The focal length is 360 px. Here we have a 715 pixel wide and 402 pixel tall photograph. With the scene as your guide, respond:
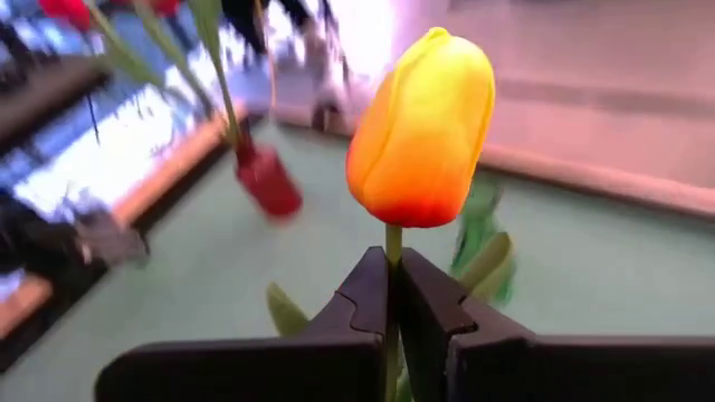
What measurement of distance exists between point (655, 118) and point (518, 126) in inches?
20.61

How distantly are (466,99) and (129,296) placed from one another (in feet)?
1.764

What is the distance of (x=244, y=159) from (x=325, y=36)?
2798 millimetres

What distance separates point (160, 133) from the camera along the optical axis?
8.413 feet

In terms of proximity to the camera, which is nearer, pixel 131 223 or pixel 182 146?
pixel 131 223

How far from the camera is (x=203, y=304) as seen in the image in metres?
0.435

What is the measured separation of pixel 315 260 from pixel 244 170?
139 mm

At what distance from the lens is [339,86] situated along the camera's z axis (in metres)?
2.360

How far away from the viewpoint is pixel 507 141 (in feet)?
5.384

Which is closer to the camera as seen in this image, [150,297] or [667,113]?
[150,297]

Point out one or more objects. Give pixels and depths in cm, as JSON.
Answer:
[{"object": "orange-yellow flower", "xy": [422, 127], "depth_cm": 8.3}]

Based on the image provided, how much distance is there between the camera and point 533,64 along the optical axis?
76.42 inches

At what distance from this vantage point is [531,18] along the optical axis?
223.2 cm

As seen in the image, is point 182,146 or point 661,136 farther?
point 661,136

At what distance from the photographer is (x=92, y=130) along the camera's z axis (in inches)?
115.71

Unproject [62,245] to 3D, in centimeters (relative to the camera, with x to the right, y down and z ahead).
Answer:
(-37.8, 5.5, 44.6)

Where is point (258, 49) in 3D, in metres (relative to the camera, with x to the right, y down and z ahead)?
(-0.798, -1.135, 2.705)

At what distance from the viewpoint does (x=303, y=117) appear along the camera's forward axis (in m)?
0.613
